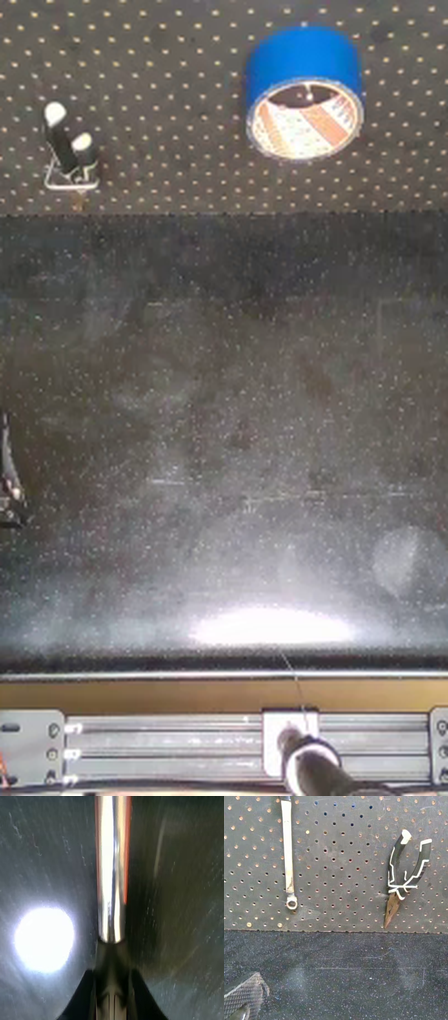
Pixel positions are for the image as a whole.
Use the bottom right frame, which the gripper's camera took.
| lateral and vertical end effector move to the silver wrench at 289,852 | left 4.4 inches / up 0.6 inches |
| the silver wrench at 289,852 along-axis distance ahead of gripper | 9.0 inches |
